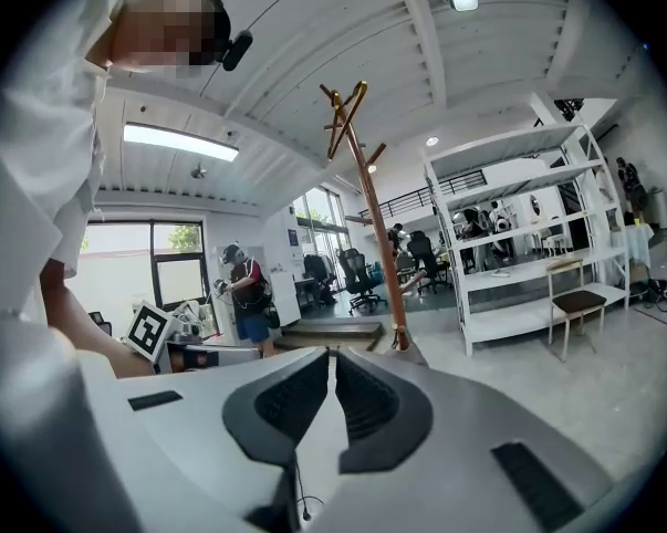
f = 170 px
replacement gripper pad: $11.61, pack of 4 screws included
What is the distance between the camera and point [249, 212]? Tell me briefly.
=> 3.35 metres or so.
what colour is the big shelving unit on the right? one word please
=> white
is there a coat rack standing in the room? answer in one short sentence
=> yes, there's a wooden-looking one near the middle.
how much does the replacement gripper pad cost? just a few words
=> $11.61
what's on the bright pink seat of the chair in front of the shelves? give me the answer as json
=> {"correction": "the chair's seat is dark brown, not bright pink", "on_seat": "nothing visible"}
Could you estimate how far point [368, 150] is from the camera? Tell me briefly.
=> Close to 2.42 metres.
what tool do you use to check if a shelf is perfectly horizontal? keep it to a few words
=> a spirit level
